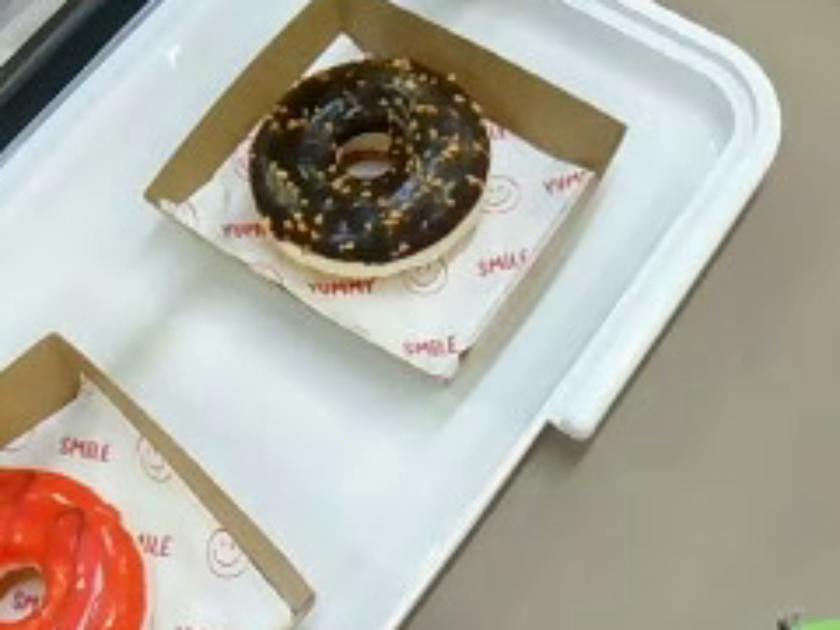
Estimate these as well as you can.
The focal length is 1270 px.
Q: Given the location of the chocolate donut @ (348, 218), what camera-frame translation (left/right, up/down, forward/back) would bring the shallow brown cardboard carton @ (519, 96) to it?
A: left 68 mm, down 51 mm and back 31 mm
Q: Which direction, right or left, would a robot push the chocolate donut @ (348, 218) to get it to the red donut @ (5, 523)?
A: left
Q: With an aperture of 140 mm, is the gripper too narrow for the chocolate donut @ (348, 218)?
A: no
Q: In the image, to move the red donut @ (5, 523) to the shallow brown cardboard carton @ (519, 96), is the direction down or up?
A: up
